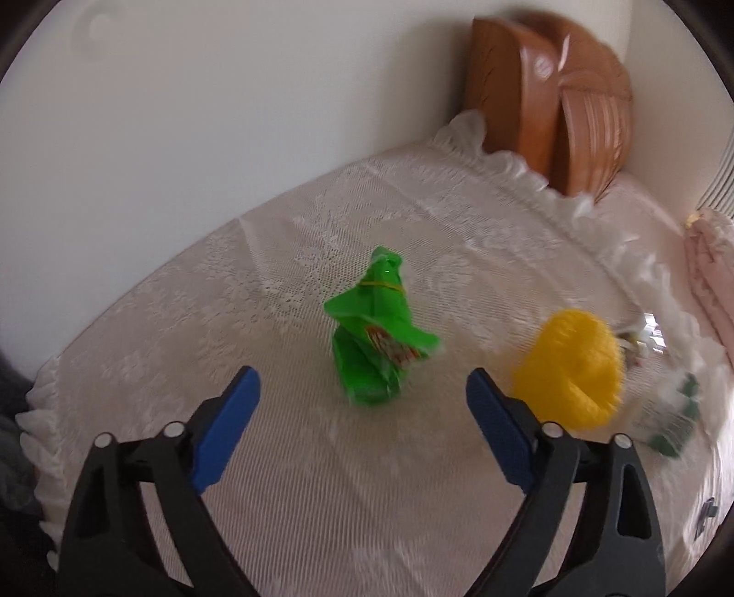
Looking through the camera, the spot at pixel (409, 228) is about 24 cm away.
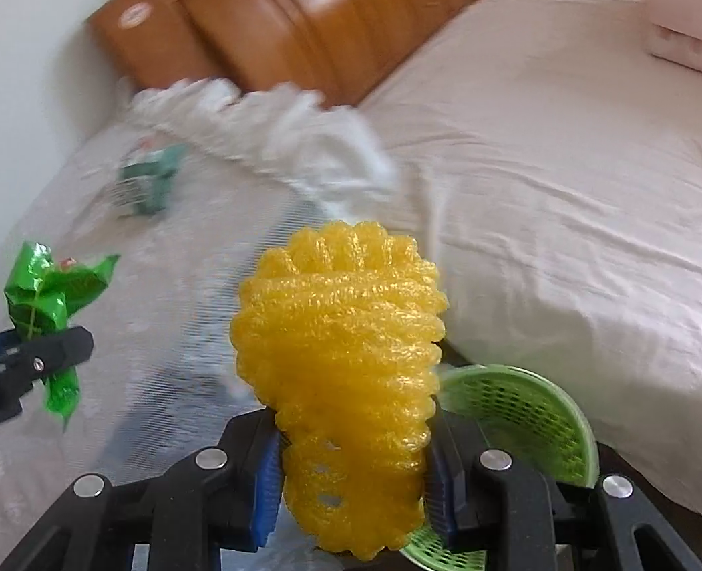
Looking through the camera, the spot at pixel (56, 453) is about 27 cm away.
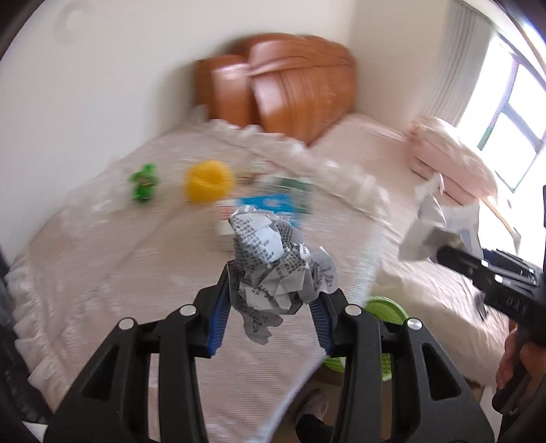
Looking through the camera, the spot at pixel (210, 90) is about 47 cm away.
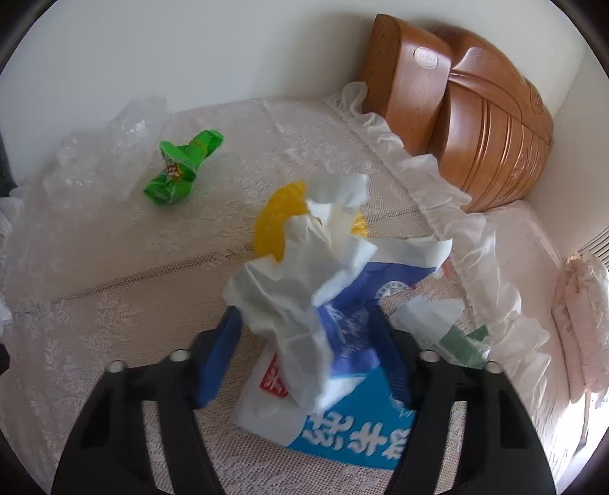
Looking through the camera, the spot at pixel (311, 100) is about 35 cm away.
